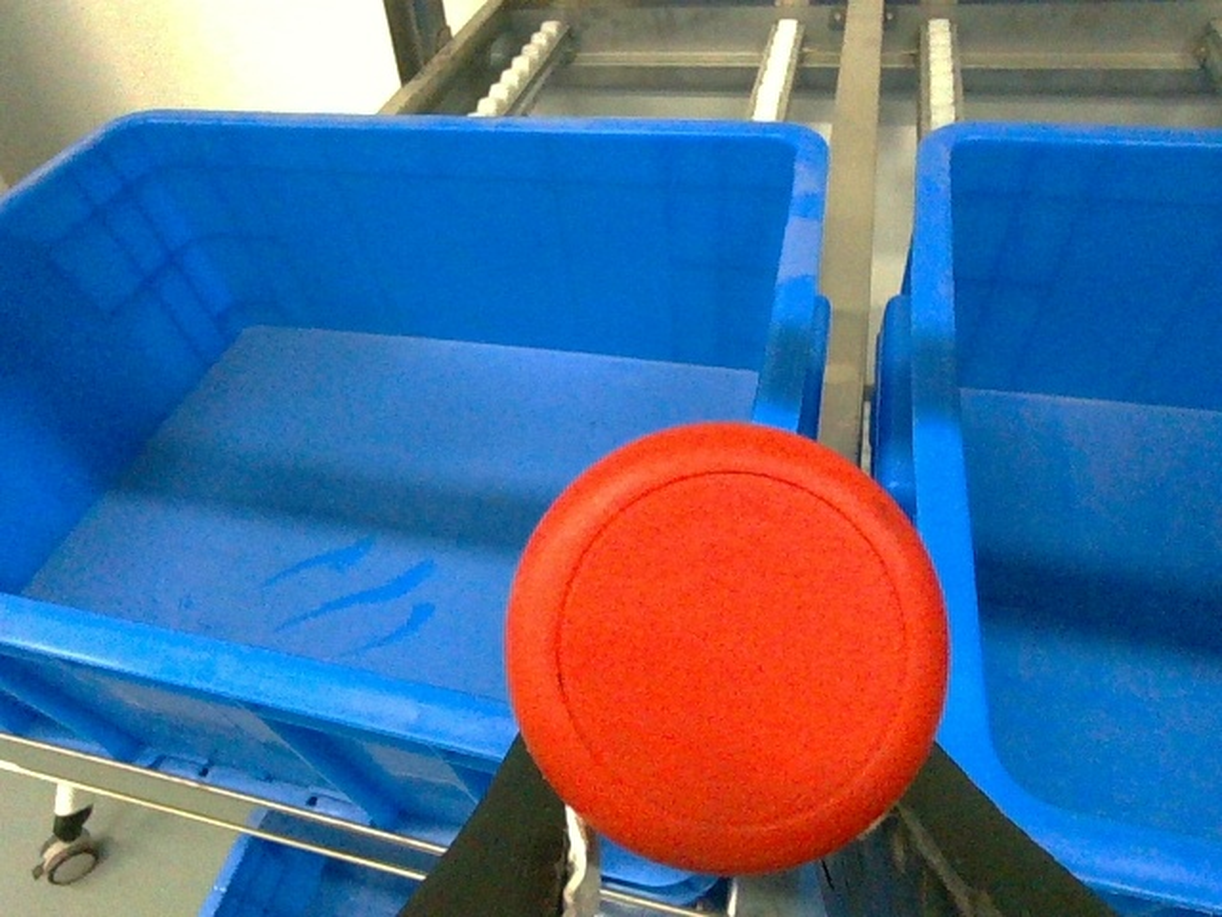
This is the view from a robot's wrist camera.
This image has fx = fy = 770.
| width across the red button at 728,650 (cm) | 3.5 |
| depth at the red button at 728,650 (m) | 0.059 |
